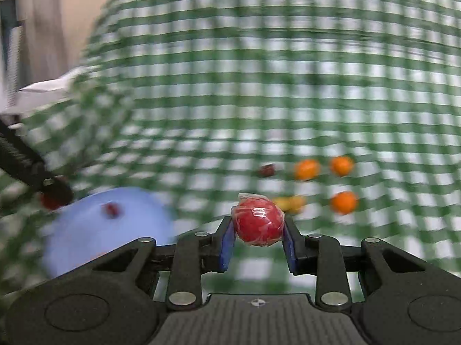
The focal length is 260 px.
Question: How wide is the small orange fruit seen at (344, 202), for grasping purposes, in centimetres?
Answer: Around 4.0 centimetres across.

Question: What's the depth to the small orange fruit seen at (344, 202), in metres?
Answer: 0.362 metres from the camera.

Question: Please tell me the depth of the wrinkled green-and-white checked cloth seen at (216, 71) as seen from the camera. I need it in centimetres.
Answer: Its depth is about 58.7 centimetres.

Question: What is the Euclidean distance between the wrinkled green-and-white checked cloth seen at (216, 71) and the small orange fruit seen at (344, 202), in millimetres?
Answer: approx 424 millimetres

